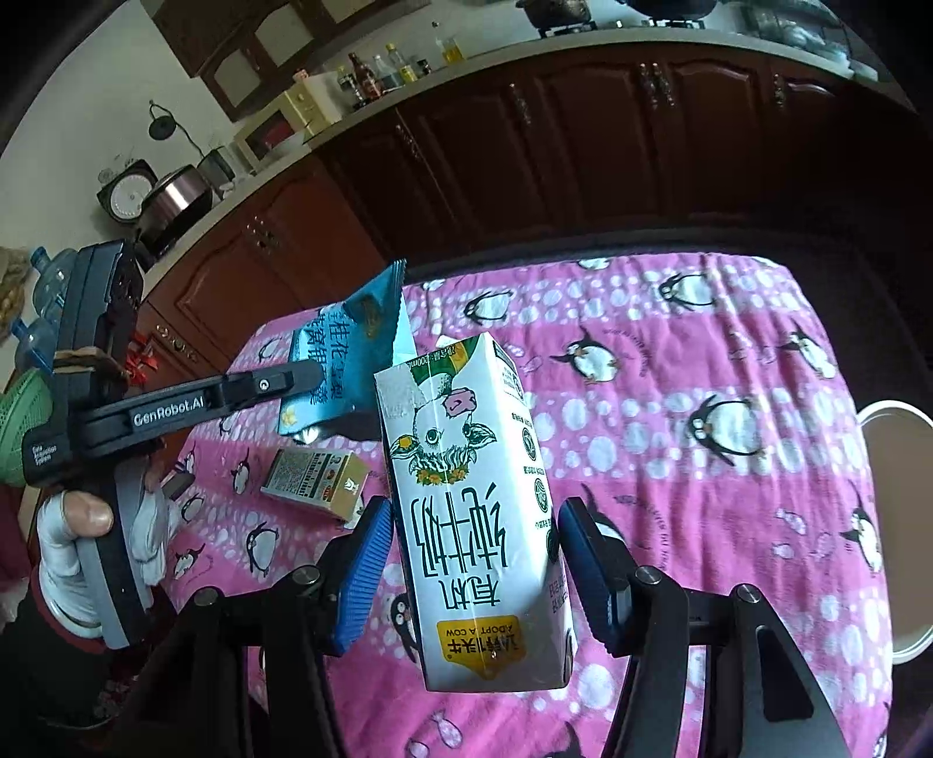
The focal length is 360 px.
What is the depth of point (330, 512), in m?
0.251
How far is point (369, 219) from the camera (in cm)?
124.9
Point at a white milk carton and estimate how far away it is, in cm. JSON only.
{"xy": [472, 514], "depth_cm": 10.4}
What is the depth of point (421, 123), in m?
0.879
